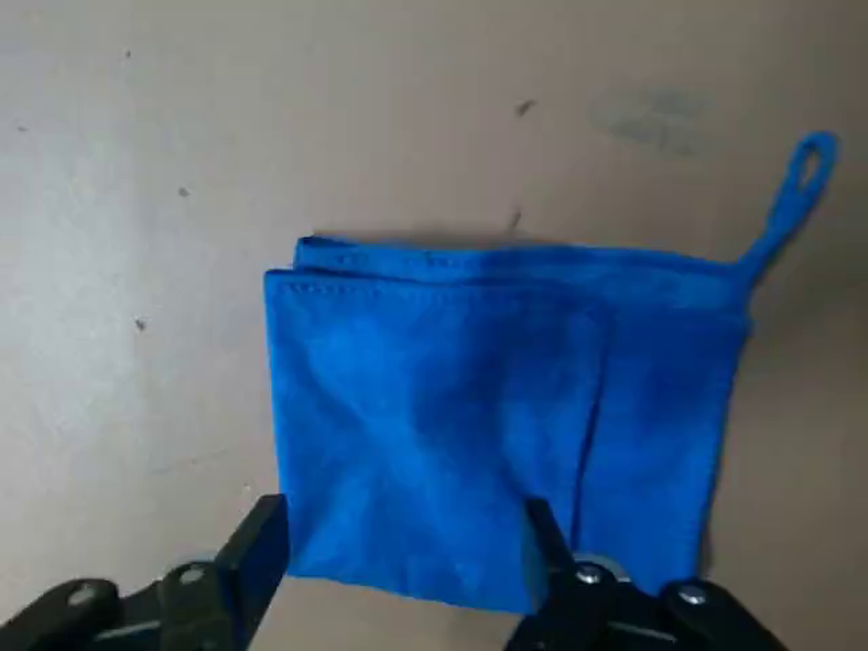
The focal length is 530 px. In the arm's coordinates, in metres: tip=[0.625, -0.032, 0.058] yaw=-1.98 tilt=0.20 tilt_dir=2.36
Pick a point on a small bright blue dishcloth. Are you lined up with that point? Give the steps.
Small bright blue dishcloth: at (453, 385)
Where the gripper would land: (420, 444)
Gap right in the picture: about 0.012 m
Gap up in the picture: about 0.024 m
Picture right, in the arm's axes = (cos(yaw), sin(yaw)) = (cos(-1.98), sin(-1.98)) = (-0.398, -0.917)
Picture up, in the arm's axes = (-sin(yaw), cos(yaw)) = (0.917, -0.398)
Move = gap right * picture right + gap up * picture up = 0.012 * (-0.398, -0.917) + 0.024 * (0.917, -0.398) = (0.017, -0.021) m
New position = tip + move = (0.625, -0.032) + (0.017, -0.021) = (0.642, -0.053) m
Distance to move = sqrt(0.017^2 + (-0.021)^2) = 0.027 m
Lined up (within 0.02 m)? 0.027 >= 0.02, so no
